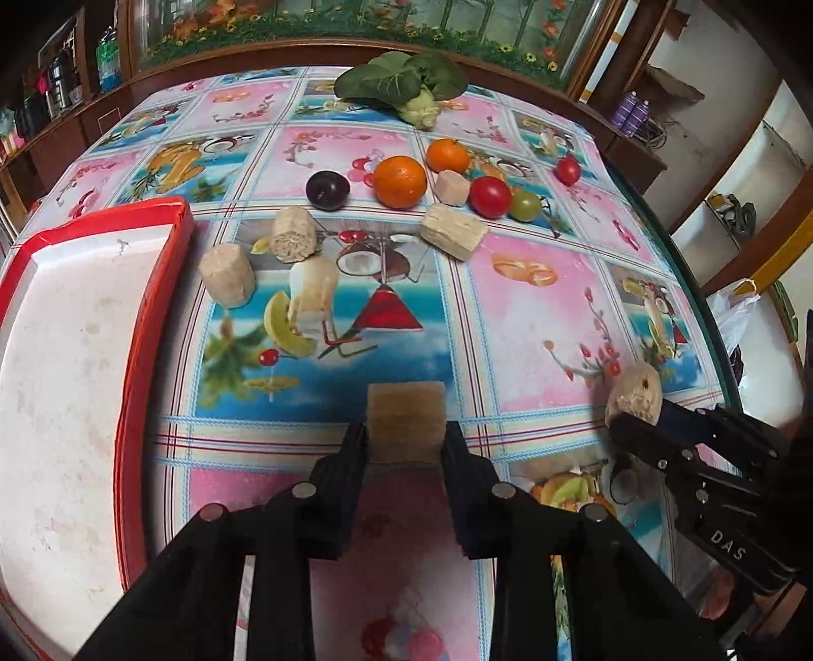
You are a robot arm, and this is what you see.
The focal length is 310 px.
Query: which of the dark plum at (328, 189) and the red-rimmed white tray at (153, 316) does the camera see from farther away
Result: the dark plum
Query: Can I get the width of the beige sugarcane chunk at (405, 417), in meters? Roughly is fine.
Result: about 0.03 meters
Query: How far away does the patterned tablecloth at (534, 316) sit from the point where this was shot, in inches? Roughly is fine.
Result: about 7 inches
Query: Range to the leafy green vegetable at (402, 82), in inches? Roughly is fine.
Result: about 9 inches
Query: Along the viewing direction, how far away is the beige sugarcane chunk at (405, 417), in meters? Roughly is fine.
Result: about 0.10 meters
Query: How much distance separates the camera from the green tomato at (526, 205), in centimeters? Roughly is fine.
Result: about 20 centimeters
